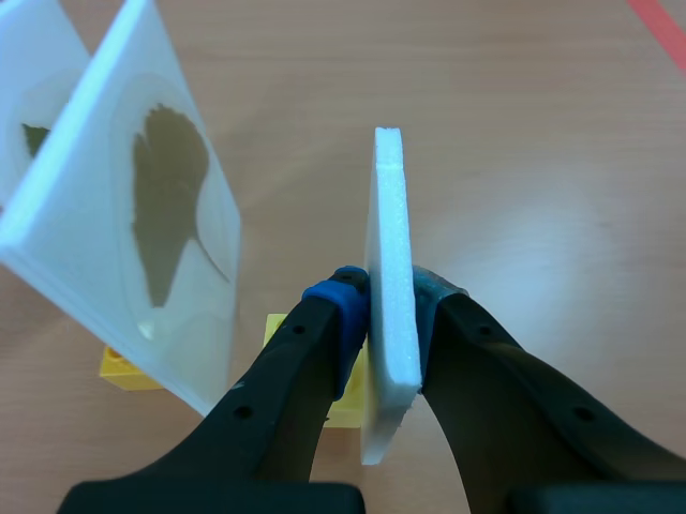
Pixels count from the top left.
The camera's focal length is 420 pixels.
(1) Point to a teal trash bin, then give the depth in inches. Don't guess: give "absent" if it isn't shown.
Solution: absent
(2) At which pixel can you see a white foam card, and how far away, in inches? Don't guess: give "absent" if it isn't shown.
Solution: (388, 192), 5 inches
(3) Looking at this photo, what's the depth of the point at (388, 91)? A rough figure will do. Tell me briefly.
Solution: About 9 inches.
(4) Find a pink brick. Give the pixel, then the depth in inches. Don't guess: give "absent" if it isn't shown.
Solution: absent
